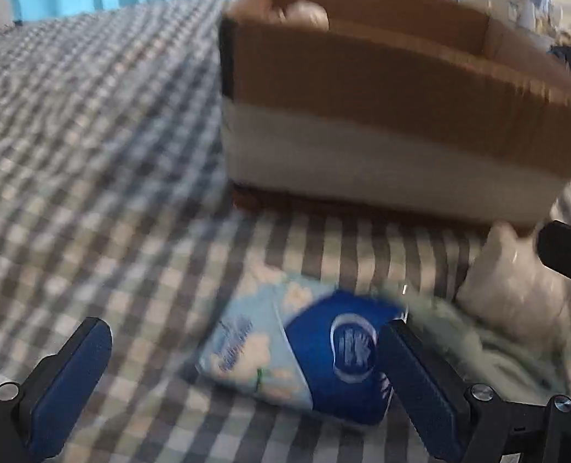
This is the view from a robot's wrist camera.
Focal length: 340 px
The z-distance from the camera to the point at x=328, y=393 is 11.0 cm.
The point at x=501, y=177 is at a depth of 15.3 cm.
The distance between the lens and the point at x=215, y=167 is 21.0 cm.
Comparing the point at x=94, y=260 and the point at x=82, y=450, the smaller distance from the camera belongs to the point at x=82, y=450.
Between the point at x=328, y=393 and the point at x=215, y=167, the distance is 15.3 cm.
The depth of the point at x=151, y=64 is 27.2 cm.
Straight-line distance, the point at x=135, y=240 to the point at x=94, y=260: 2.5 cm.
